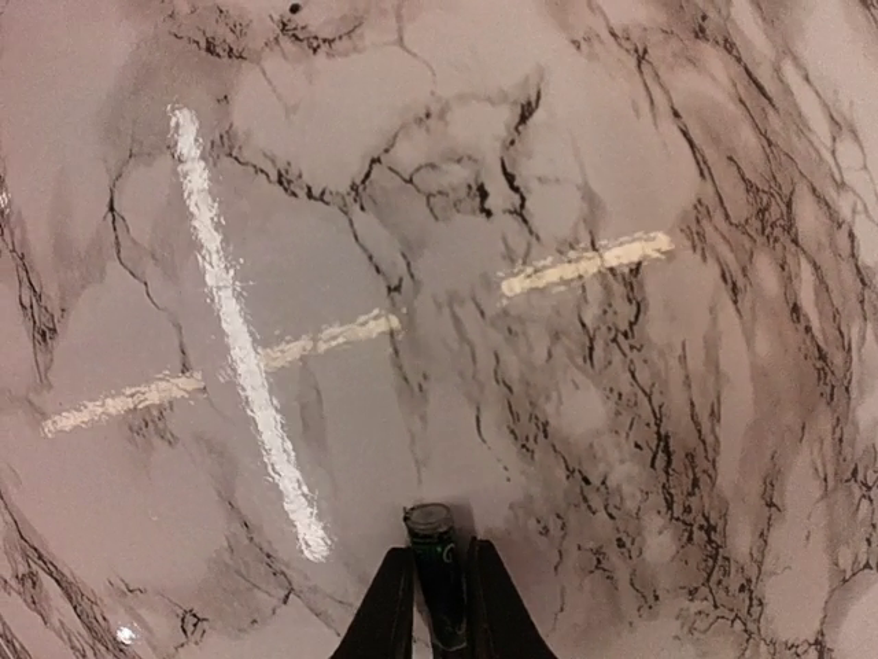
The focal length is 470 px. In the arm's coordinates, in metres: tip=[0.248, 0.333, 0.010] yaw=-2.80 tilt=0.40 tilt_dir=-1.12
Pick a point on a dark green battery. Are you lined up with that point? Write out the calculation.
Dark green battery: at (428, 521)
Spot straight below the gripper: (439, 562)
Gap right in the picture ≈ -0.003 m
Gap up in the picture ≈ 0.010 m
Picture right, in the arm's axes = (cos(yaw), sin(yaw)) = (cos(-2.80), sin(-2.80)) = (-0.942, -0.335)
Picture up, in the arm's axes = (-sin(yaw), cos(yaw)) = (0.335, -0.942)
Move = gap right × picture right + gap up × picture up = -0.003 × (-0.942, -0.335) + 0.010 × (0.335, -0.942) = (0.006, -0.008) m
Target = tip + move = (0.248, 0.333) + (0.006, -0.008) = (0.254, 0.325) m
Length of the move = √(0.006² + (-0.008)²) = 0.010 m
Lined up (within 0.02 m)? 0.010 < 0.02, so yes
